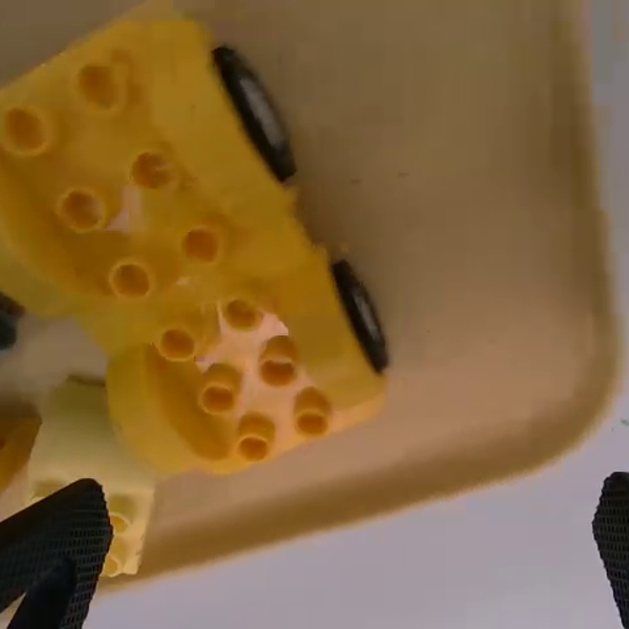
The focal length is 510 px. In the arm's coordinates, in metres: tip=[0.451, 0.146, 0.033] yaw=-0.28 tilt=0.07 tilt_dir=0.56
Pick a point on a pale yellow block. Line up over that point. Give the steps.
Pale yellow block: at (91, 451)
Going straight down, the gripper lands at: (348, 417)
Offset right in the image ~ -0.067 m
Offset up in the image ~ -0.015 m
Image right, in the arm's axes = (cos(yaw), sin(yaw)) = (cos(-0.28), sin(-0.28)) = (0.961, -0.276)
Image up, in the arm's axes = (-sin(yaw), cos(yaw)) = (0.276, 0.961)
Move = offset right * image right + offset up * image up = -0.067 * (0.961, -0.276) + (-0.015) * (0.276, 0.961) = (-0.069, 0.004) m
New position = tip + move = (0.451, 0.146) + (-0.069, 0.004) = (0.382, 0.150) m
Length of the move = sqrt((-0.069)**2 + 0.004**2) = 0.069 m
Lined up to begin with (within 0.02 m)? 0.069 >= 0.02, so no
